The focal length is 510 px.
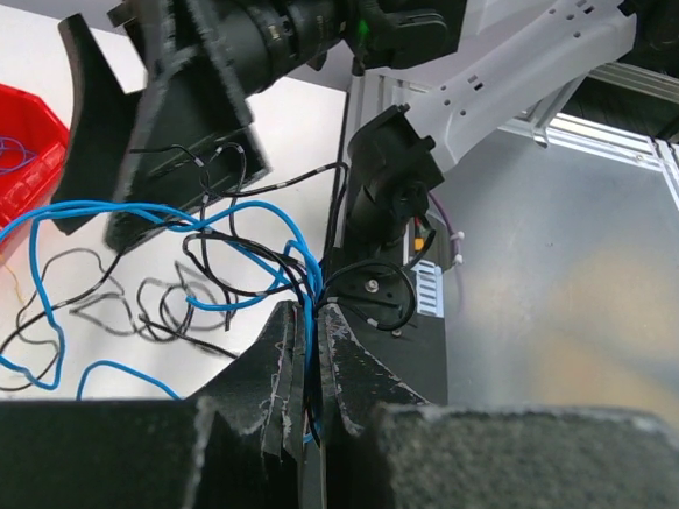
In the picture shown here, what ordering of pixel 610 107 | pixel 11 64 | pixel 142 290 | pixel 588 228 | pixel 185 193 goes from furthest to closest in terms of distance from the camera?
1. pixel 610 107
2. pixel 588 228
3. pixel 11 64
4. pixel 142 290
5. pixel 185 193

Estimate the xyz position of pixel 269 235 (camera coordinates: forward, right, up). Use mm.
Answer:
(549, -77, 20)

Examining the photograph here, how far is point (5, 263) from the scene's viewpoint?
1.479 ft

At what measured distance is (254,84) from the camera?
0.281 metres

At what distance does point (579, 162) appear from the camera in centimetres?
77.0

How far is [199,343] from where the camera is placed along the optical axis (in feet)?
1.496

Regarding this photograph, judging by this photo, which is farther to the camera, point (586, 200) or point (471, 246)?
point (586, 200)

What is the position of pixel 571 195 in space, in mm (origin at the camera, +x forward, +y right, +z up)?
(719, 324, 83)

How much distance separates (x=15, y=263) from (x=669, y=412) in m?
0.677

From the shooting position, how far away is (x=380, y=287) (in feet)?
1.759

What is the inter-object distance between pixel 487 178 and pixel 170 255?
1.417ft

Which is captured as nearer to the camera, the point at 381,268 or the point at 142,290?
the point at 142,290

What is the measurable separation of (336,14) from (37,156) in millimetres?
344

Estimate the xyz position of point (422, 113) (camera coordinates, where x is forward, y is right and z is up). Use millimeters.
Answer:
(457, 74, 127)

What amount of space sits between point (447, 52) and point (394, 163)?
14.0 cm

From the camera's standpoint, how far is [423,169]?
0.461 metres

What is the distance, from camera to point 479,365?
0.521 m

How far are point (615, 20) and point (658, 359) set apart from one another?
1.253ft

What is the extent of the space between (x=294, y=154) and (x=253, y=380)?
22.28 inches

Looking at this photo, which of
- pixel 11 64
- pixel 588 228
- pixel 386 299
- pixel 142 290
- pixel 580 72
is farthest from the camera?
pixel 588 228

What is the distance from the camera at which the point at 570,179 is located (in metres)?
0.740

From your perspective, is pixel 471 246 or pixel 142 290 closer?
pixel 142 290

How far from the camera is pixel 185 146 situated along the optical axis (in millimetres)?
232
